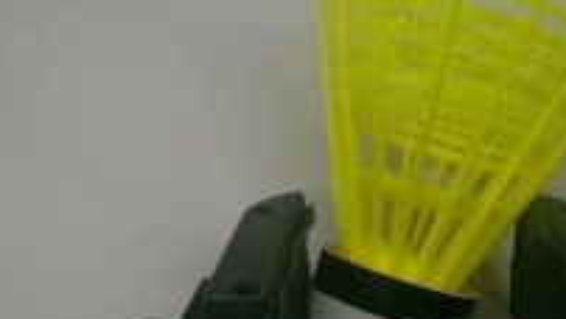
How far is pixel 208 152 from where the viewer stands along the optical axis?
0.419 feet

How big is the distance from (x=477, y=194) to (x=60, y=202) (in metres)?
0.09

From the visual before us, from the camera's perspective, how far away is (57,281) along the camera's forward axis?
0.410 ft

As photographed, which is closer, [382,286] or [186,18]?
[382,286]

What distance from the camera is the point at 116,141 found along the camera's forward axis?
0.13 m

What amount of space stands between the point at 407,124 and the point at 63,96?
91mm

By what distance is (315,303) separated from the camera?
81mm

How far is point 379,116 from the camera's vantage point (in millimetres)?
75

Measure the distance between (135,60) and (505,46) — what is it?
0.09 meters

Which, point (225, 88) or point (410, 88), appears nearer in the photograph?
point (410, 88)

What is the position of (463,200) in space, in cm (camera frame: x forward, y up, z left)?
(7.4, -0.5, -2.3)

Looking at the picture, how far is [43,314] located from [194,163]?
0.136ft

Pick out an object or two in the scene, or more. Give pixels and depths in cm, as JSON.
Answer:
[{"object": "yellow shuttlecock", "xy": [469, 76], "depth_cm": 7.0}]

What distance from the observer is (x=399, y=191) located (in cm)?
7.6

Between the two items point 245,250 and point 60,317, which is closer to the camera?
point 245,250

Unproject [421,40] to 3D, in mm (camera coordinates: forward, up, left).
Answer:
(72, 14, -17)

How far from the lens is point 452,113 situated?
7.2 cm

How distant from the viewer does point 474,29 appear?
6.9 cm
